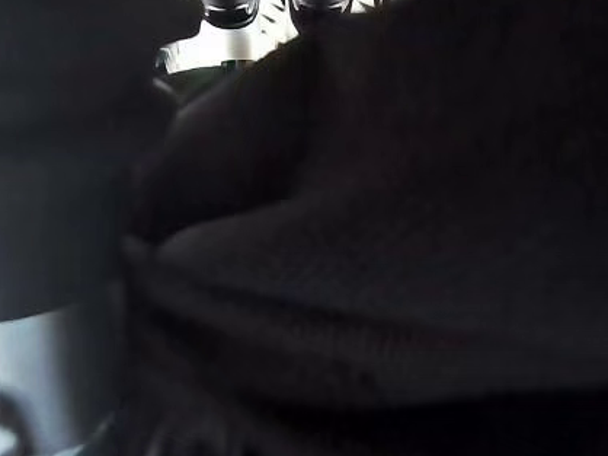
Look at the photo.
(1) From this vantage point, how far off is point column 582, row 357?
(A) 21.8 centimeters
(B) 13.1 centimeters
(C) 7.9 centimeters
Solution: C
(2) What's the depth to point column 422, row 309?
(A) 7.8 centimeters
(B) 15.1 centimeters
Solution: A
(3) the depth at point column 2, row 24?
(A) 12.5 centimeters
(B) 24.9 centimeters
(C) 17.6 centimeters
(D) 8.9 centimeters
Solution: D
